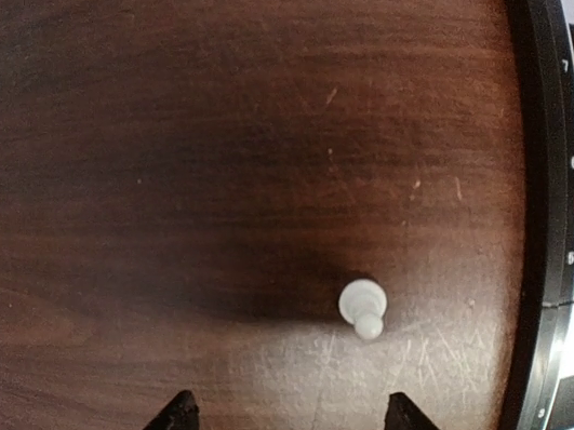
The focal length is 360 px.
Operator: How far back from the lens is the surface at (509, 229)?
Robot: I'd say 11.2 cm.
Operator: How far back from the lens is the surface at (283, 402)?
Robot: I'd say 12.9 cm.
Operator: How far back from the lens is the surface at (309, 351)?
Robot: I'd say 12.5 cm.
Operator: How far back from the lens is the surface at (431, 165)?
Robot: I'd say 11.2 cm.
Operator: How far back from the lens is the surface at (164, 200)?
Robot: I'd say 12.1 cm.
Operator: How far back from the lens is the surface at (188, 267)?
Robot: I'd say 12.4 cm.
